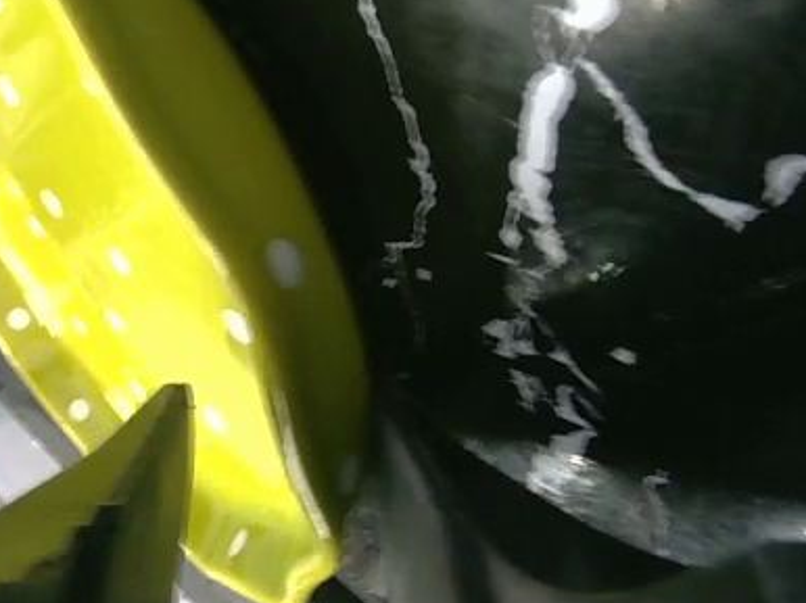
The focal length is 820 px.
I need to move sideways to line up with the plate at pixel (x=74, y=142), and the move is 4.2 cm left.
Looking down the gripper's axis, the fingertips are behind the plate at pixel (x=74, y=142) by 5.2 cm.
